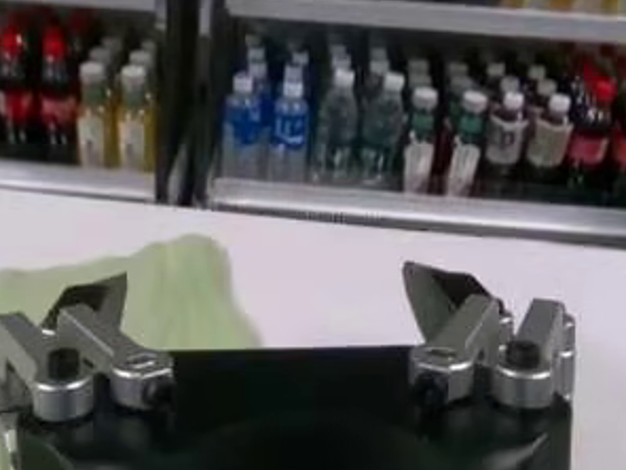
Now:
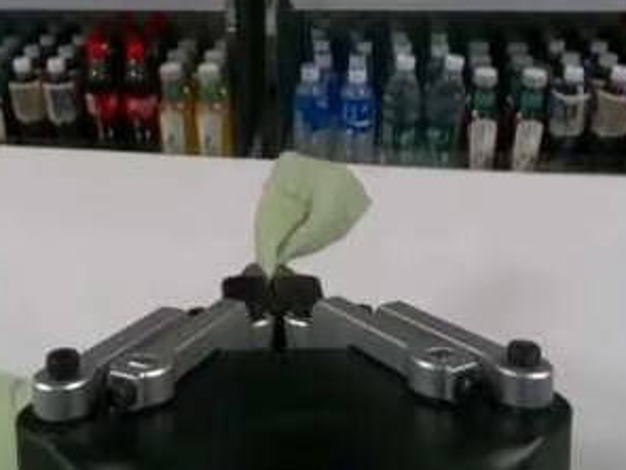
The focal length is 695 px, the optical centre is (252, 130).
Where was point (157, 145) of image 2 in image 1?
[73, 152]
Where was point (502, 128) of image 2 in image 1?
[438, 151]
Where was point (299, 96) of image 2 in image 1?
[230, 107]
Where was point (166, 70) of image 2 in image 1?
[87, 71]
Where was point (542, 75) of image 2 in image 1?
[482, 99]
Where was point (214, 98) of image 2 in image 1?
[139, 104]
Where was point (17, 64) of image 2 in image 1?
out of view
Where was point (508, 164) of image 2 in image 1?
[443, 188]
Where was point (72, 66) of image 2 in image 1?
out of view
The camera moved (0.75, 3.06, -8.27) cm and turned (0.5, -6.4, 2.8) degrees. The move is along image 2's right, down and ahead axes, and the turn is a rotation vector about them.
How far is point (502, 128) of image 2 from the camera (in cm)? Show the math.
In image 1: (438, 151)
Lens distortion: small
With the camera's turn undone = (438, 151) rotated by (-0.5, 6.4, -2.8) degrees = (525, 147)
Disparity in x = 525 - 502 = 23 px
Pixels from centre = 525 - 252 = 273 px
Depth = (focal length × move right - pixels from centre × move ahead) / disparity = (695 × 0.75 - 273 × (-8.27)) / 23 = (521.25 - (-2257.71)) / 23 = 2778.96 / 23 = 120.8 cm
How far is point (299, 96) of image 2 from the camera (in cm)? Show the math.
In image 1: (230, 107)
Lens distortion: small
With the camera's turn undone = (230, 107) rotated by (-0.5, 6.4, -2.8) degrees = (307, 112)
Disparity in y = 112 - 96 = 16 px
Pixels from centre = 112 - 130 = -18 px
Depth = (focal length × move down - pixels from centre × move ahead) / disparity = (695 × 3.06 - (-18) × (-8.27)) / 16 = (2126.7 - 148.86) / 16 = 1977.84 / 16 = 123.6 cm
